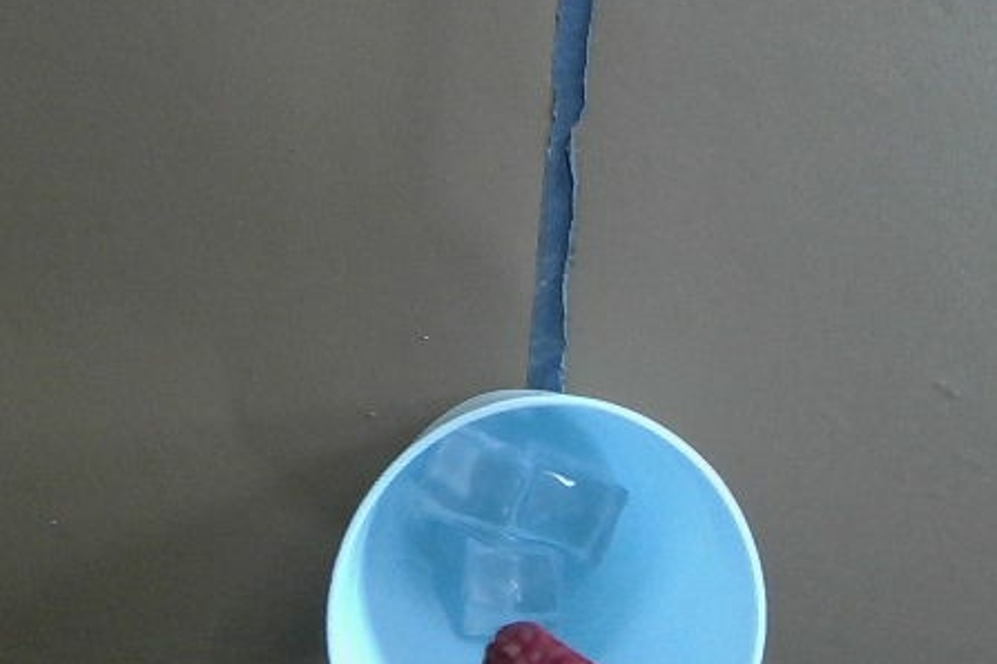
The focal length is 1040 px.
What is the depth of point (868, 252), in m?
0.28
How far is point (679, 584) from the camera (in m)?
0.24
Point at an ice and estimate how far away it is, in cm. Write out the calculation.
Pixel: (511, 575)
Opposite edges: (463, 586), (559, 591)
Size in pixels = sqrt((559 - 463)^2 + (591 - 586)^2) = 96 px
Actual size: about 2.4 cm
Depth = focal length * actual size / size in pixels = 1040 * 2.4 / 96 = 26.0 cm
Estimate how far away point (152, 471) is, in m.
0.26
